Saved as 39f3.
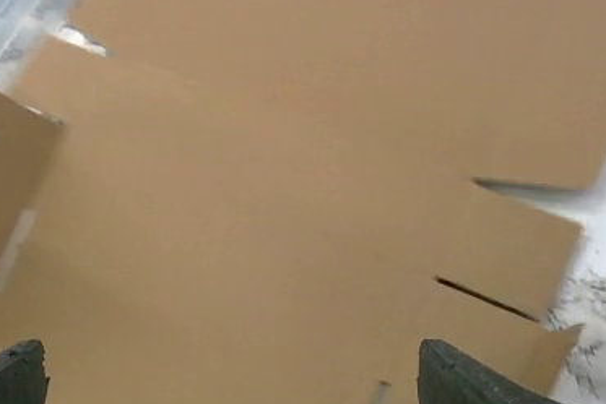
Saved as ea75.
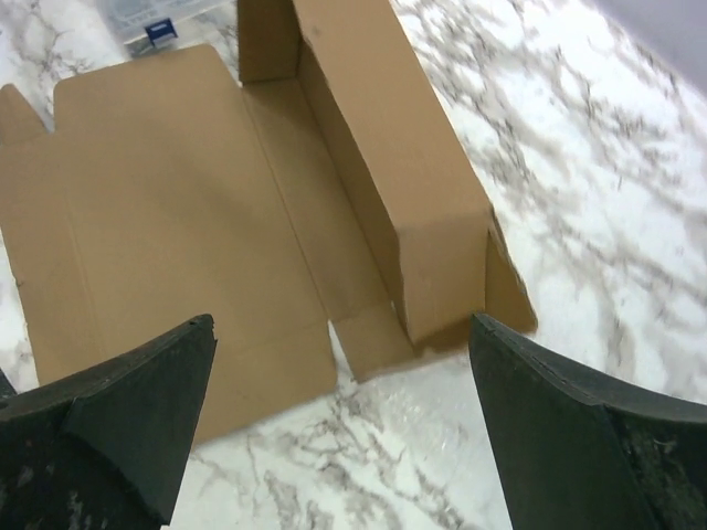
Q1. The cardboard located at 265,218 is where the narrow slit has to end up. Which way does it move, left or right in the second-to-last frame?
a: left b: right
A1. a: left

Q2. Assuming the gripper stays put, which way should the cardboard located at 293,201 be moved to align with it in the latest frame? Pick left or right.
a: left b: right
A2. b: right

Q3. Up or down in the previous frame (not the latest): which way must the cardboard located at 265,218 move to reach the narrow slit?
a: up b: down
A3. b: down

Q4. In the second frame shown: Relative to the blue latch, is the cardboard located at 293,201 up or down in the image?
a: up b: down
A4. b: down

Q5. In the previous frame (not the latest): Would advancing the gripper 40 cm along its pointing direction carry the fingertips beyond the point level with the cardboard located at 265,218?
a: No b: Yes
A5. b: Yes

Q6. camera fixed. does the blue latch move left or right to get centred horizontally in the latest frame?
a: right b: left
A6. a: right

